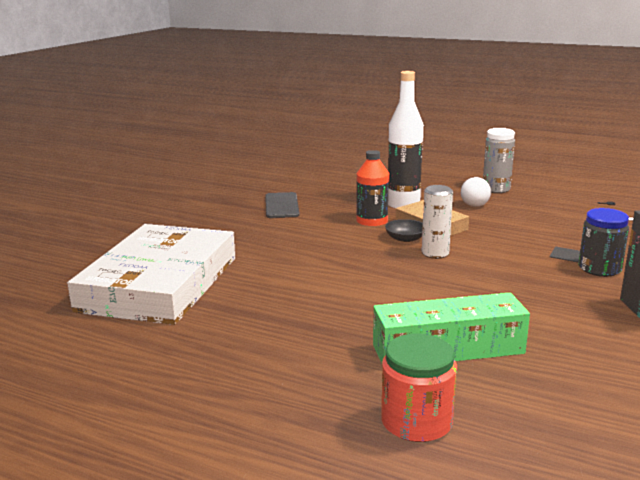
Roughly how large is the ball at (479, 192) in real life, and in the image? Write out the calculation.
Physical span ≈ 6.4 cm
Edges: (461, 192), (490, 192)
Span in the image = 490 - 461 = 29 px
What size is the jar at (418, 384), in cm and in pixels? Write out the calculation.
Physical span ≈ 12.9 cm
Edges: (417, 441), (420, 334)
Span in the image = √((420 - 417)² + (441 - 334)²) = 107 px
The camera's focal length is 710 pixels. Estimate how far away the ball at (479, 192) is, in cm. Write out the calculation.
Depth = focal length · physical span / span in the image = 710 · 6.4 / 29 = 156.7 cm
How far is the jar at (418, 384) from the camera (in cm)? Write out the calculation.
Depth = focal length · physical span / span in the image = 710 · 12.9 / 107 = 85.6 cm
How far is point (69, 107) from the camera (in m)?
2.71
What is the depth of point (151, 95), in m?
2.90
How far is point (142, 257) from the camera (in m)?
1.26
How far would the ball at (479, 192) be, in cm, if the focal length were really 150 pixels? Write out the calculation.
Depth = focal length · physical span / span in the image = 150 · 6.4 / 29 = 33.1 cm
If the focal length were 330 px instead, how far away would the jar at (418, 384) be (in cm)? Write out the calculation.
Depth = focal length · physical span / span in the image = 330 · 12.9 / 107 = 39.8 cm
